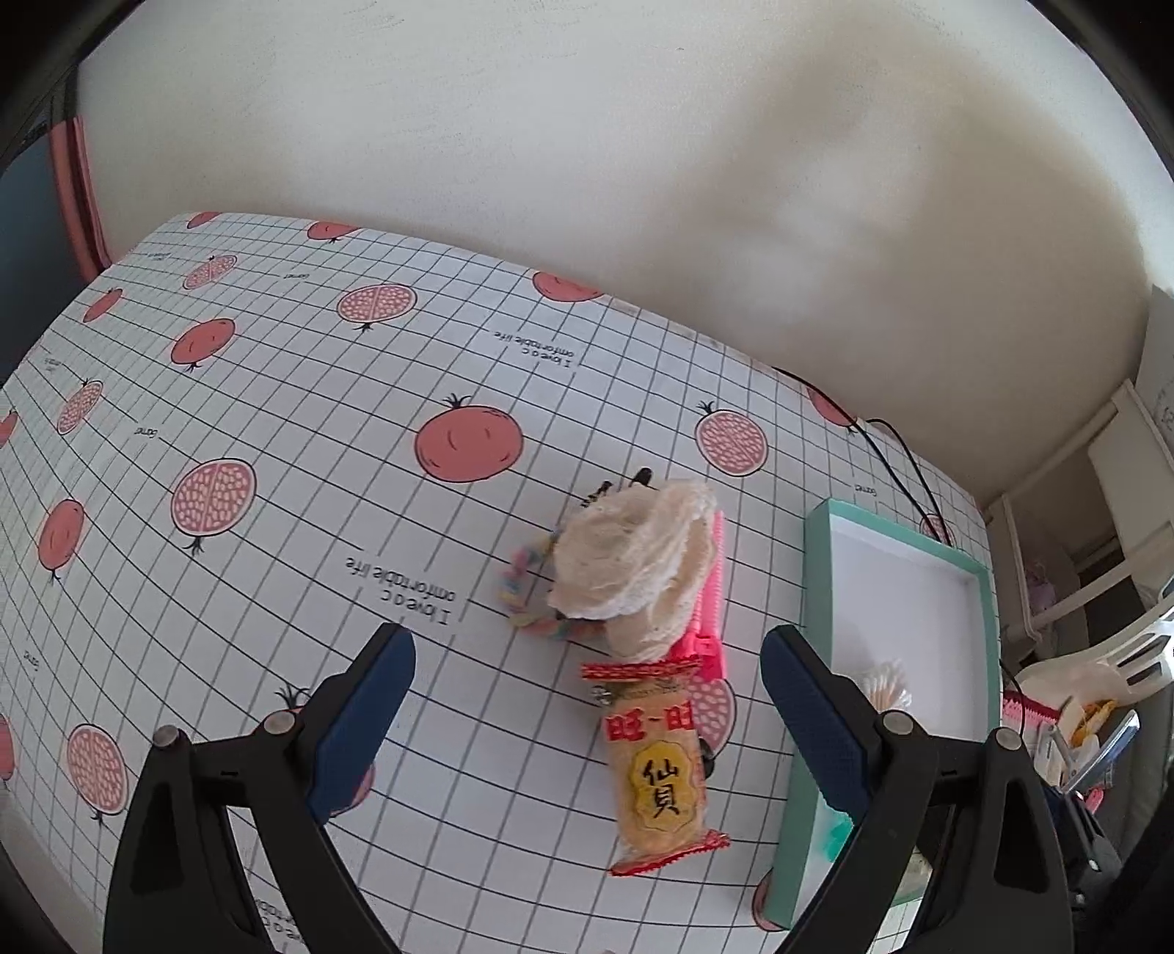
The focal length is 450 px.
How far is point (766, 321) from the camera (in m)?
0.438
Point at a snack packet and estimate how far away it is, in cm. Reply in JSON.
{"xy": [650, 733], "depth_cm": 17.2}
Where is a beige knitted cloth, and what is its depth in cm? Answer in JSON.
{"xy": [633, 558], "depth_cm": 16.6}
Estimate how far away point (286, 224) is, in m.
0.380
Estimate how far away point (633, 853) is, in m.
0.149
